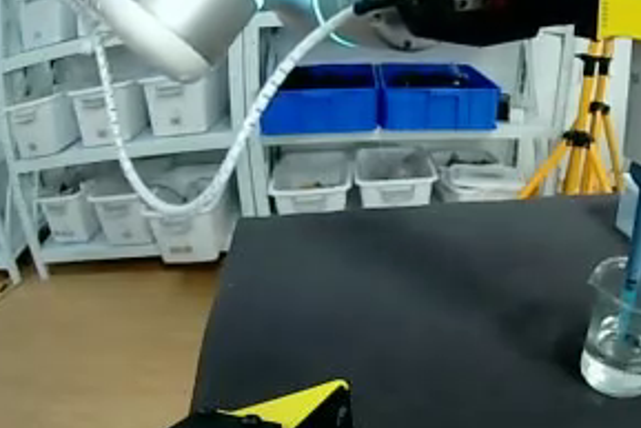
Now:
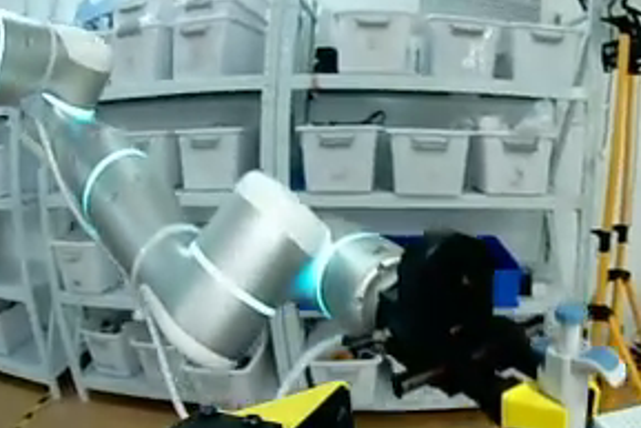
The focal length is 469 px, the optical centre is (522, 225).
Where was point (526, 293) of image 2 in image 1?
[504, 119]
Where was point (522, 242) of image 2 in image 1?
[496, 72]
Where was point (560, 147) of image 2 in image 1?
out of view
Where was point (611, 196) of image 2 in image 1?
hidden
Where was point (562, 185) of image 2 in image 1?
hidden
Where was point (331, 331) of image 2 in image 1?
[297, 163]
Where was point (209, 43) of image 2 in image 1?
out of view
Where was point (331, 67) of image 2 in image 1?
out of view
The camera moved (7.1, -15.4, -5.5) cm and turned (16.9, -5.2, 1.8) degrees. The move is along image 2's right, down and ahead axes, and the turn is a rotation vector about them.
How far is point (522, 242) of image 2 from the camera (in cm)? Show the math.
Same point in image 1: (496, 72)
Lens distortion: too large to triangulate
Estimated depth ≈ 234.0 cm
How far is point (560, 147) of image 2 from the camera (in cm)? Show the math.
Same point in image 1: out of view, so can't triangulate
Estimated depth ≈ 211.9 cm
